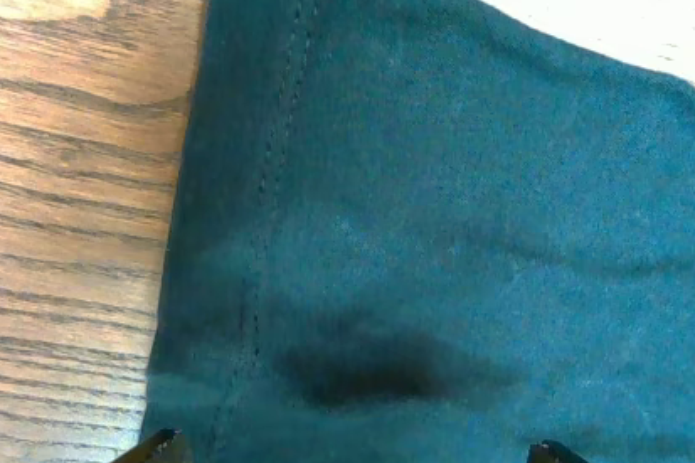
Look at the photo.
- measured fingertip distance to the cloth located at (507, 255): 7cm
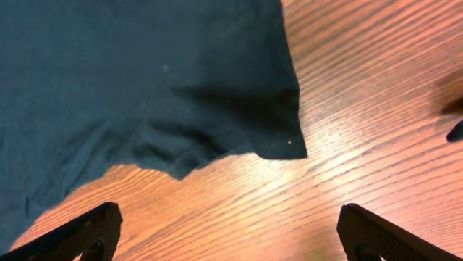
- measured fingertip distance to the cloth located at (148, 83): 13cm
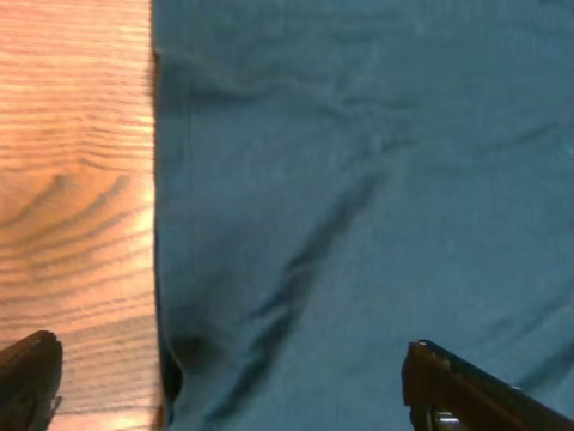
- measured fingertip distance to the cloth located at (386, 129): 17cm
